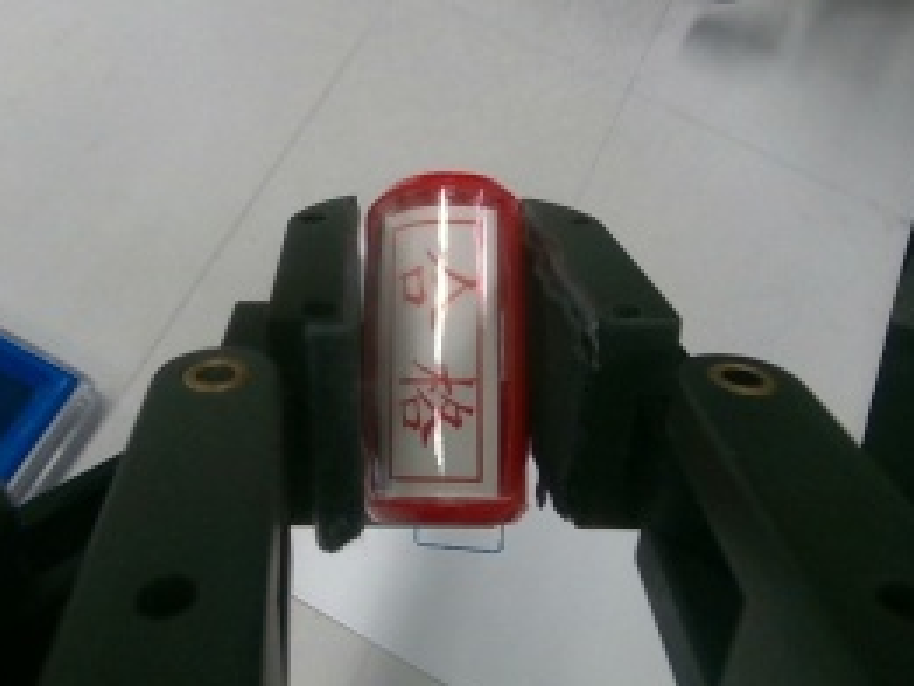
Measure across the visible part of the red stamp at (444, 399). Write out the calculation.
Actual size ≈ 4.8 cm
Edges: (444, 173), (444, 526)
Apparent size = 526 − 173 = 353 px
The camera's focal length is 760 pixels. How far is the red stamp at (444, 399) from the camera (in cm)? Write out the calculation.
Distance from the camera = focal length × actual size / apparent size = 760 × 4.8 / 353 = 10.3 cm
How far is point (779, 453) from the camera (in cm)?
6.8
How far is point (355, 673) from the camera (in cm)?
19.0
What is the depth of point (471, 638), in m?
0.195
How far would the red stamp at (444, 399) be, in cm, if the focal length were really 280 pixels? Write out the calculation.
Distance from the camera = focal length × actual size / apparent size = 280 × 4.8 / 353 = 3.8 cm
